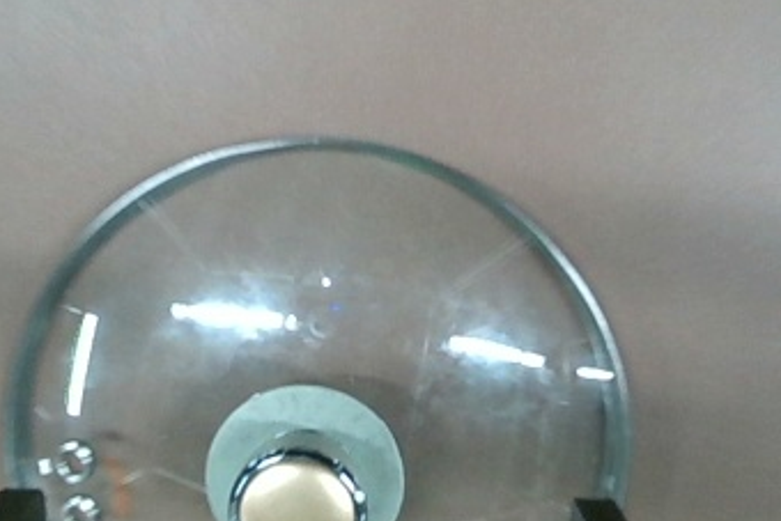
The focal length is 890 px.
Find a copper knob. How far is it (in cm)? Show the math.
Location: (299, 506)
Opposite edges: (235, 515), (361, 515)
Apparent span = 361 - 235 = 126 px
Physical span ≈ 4.2 cm
Depth = focal length × physical span / apparent span = 890 × 4.2 / 126 = 29.7 cm
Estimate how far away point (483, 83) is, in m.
0.337
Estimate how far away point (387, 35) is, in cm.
33.5
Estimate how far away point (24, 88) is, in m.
0.339
